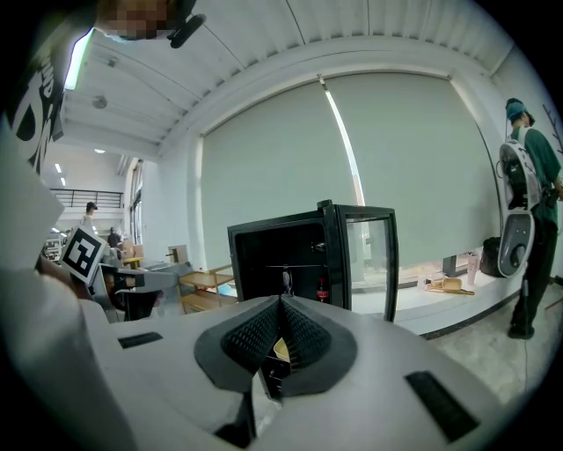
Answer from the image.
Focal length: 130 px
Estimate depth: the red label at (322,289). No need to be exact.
Around 59 centimeters.
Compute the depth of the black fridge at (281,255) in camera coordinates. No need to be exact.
Depth: 67 centimeters.
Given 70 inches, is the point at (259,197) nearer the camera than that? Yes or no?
yes
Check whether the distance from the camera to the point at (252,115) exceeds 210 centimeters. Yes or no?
no
